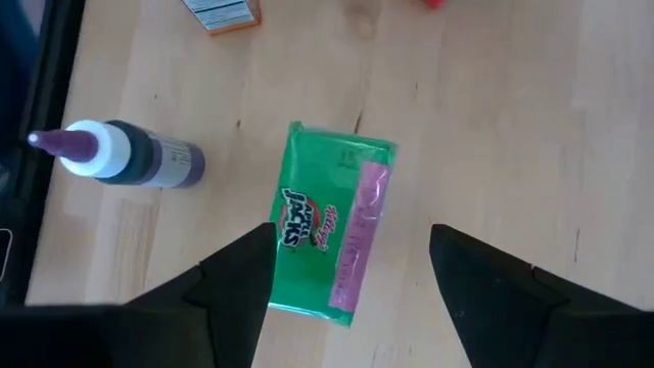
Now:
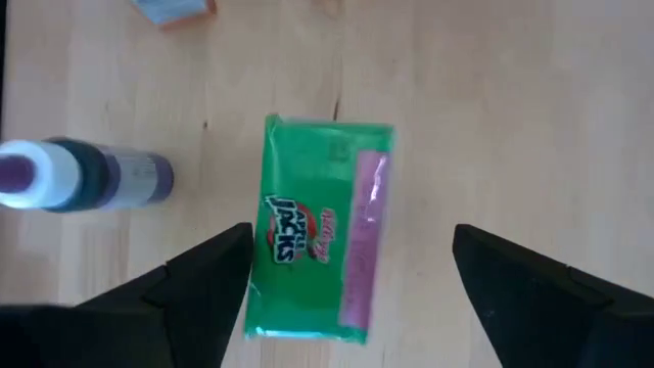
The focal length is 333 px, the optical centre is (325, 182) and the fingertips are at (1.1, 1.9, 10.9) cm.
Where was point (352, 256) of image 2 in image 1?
[347, 248]
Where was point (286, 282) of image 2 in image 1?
[289, 263]
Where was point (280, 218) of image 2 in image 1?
[291, 208]
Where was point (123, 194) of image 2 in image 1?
[161, 175]
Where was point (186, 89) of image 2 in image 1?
[226, 90]
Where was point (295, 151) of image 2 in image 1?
[311, 155]
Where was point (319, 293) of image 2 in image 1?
[315, 276]
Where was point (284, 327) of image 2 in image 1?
[284, 302]
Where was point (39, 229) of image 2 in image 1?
[84, 196]
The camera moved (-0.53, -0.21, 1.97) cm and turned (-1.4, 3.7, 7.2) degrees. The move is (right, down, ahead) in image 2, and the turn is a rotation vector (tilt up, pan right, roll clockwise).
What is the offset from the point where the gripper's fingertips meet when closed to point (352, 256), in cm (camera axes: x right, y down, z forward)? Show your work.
Match in image 1: (347, 248)
Lens distortion: small
Corrected for the turn = (347, 248) rotated by (1.4, -3.7, -7.2) degrees = (333, 238)
Disparity in x = 333 − 352 = -19 px
Pixels from centre = 333 − 325 = 8 px
Depth = (focal length × move right − pixels from centre × move ahead) ÷ disparity = (333 × (-0.53) − 8 × 1.97) ÷ (-19) = (-176.49 − 15.76) ÷ (-19) = -192.25 ÷ (-19) = 10.1 cm
Right of the camera = (x − centre x) × depth ÷ focal length = (352 − 325) × 10.1 ÷ 333 = 0.8 cm
Down from the camera = (y − centre y) × depth ÷ focal length = (256 − 182) × 10.1 ÷ 333 = 2.2 cm
From the fingertips = (right, down, depth) − fingertips = (0.8, 2.2, 10.1) − (1.1, 1.9, 10.9) = (-0.3, 0.3, -0.8) cm
Between the fingers? yes
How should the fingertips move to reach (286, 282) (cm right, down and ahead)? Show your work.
Match in image 1: (289, 263)
Lens distortion: small
Corrected for the turn = (289, 263) rotated by (1.4, -3.7, -7.2) degrees = (277, 260)
Disparity in y = 260 − 282 = -22 px
Pixels from centre = 260 − 182 = 78 px
Depth = (focal length × move down − pixels from centre × move ahead) ÷ disparity = (333 × (-0.21) − 78 × 1.97) ÷ (-22) = (-69.93 − 153.66) ÷ (-22) = -223.59 ÷ (-22) = 10.2 cm
Right of the camera = (x − centre x) × depth ÷ focal length = (286 − 325) × 10.2 ÷ 333 = -1.2 cm
Down from the camera = (y − centre y) × depth ÷ focal length = (282 − 182) × 10.2 ÷ 333 = 3.1 cm
From the fingertips = (right, down, depth) − fingertips = (-1.2, 3.1, 10.2) − (1.1, 1.9, 10.9) = (-2.3, 1.2, -0.7) cm
Between the fingers? maybe
